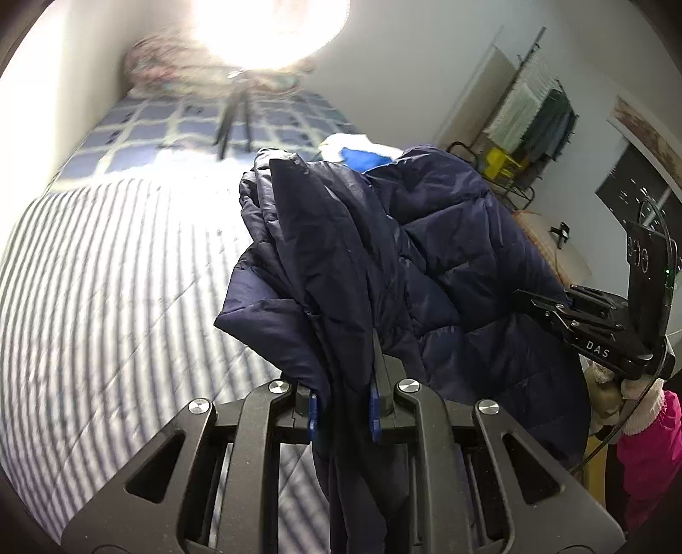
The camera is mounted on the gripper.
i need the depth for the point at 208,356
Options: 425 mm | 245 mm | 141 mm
245 mm
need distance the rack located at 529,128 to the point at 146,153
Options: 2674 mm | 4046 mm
2674 mm
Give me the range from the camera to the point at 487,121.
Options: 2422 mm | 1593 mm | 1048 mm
1593 mm
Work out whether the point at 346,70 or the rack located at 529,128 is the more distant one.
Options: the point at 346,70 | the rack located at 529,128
the rack located at 529,128
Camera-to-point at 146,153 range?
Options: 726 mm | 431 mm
431 mm
